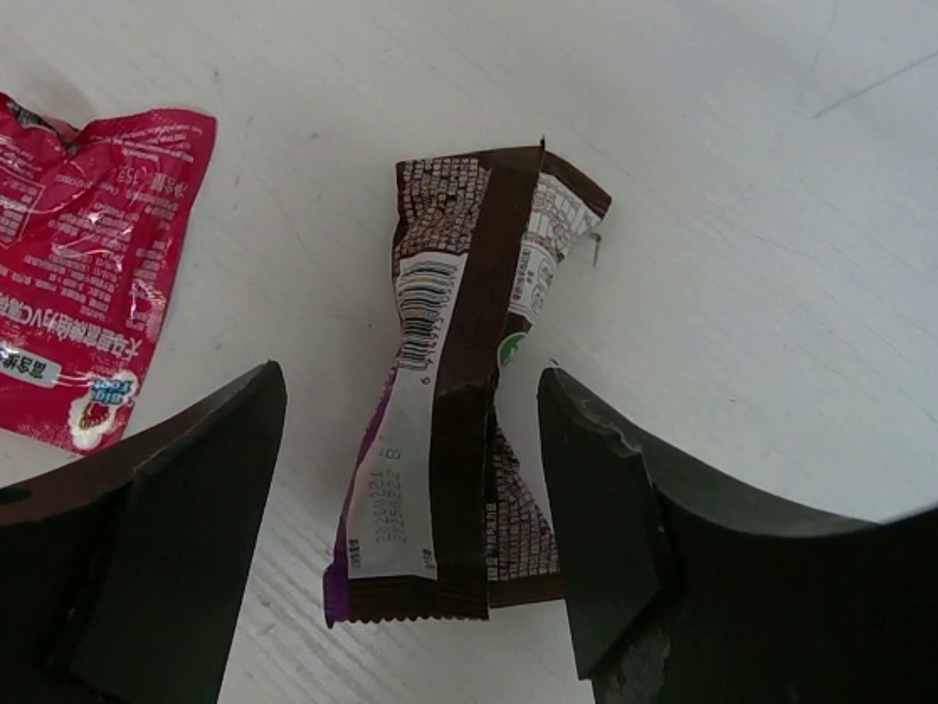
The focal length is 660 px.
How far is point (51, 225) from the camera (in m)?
0.182
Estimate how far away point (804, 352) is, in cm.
18.3
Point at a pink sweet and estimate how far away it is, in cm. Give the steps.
Position in the image: (51, 269)
Edges: (17, 434), (59, 120)
Span in pixels = sqrt((59 - 17)**2 + (434 - 120)**2) = 317 px
Actual span ~ 9.1 cm
Distance from the camera = focal length * actual span / span in pixels = 660 * 9.1 / 317 = 18.9 cm
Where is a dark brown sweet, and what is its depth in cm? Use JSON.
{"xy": [446, 402], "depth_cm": 14.6}
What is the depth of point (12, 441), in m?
0.193
